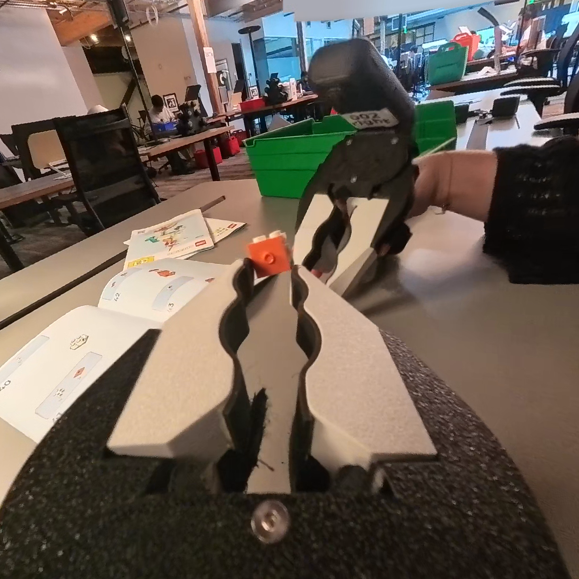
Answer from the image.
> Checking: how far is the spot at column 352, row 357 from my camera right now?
Somewhere near 3.4 inches.
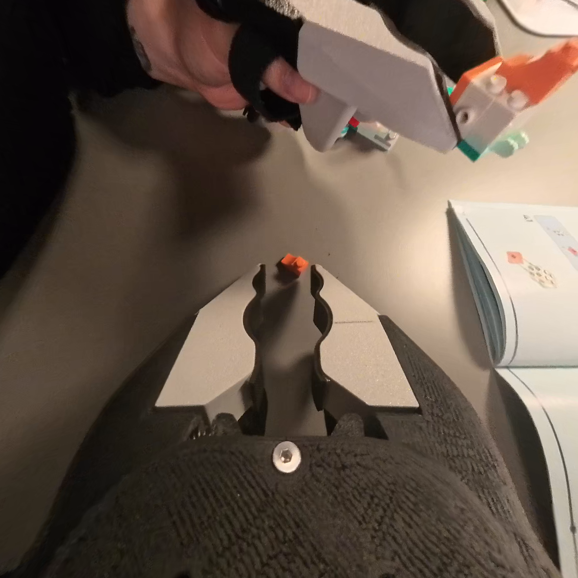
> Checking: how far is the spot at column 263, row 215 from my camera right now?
Somewhere near 6.9 inches.
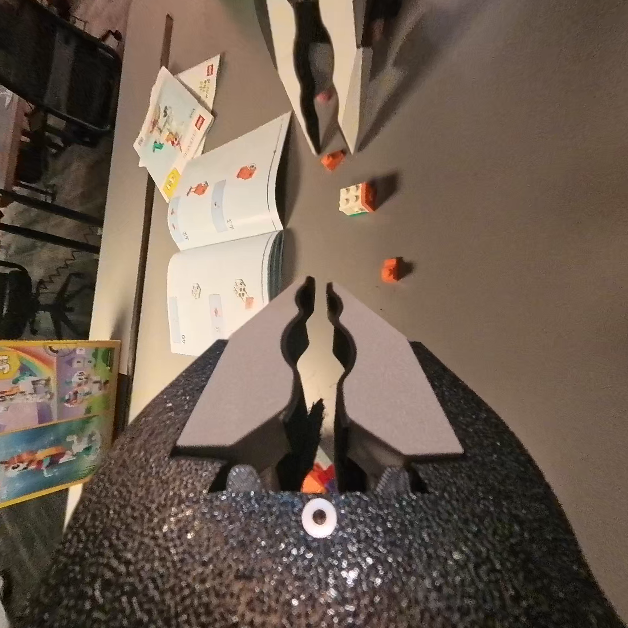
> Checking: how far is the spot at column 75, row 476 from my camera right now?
Somewhere near 15.4 inches.
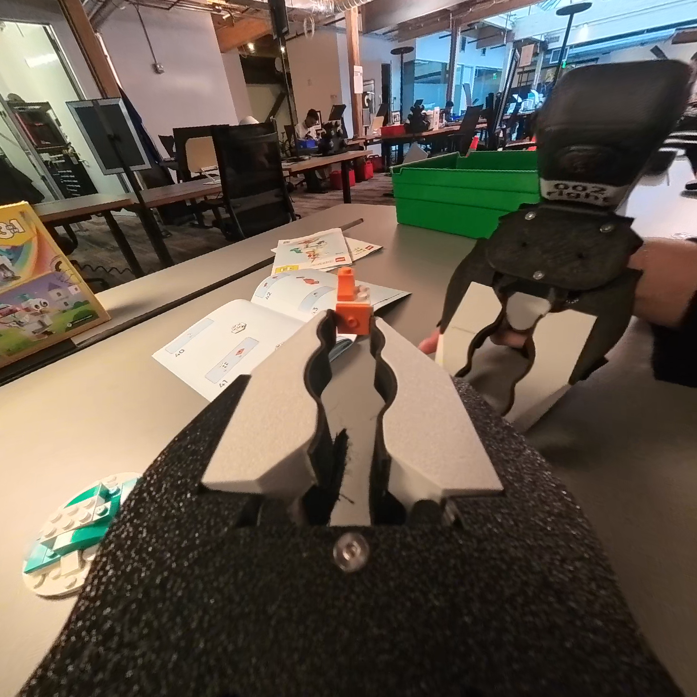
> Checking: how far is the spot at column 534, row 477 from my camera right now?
Somewhere near 2.6 inches.
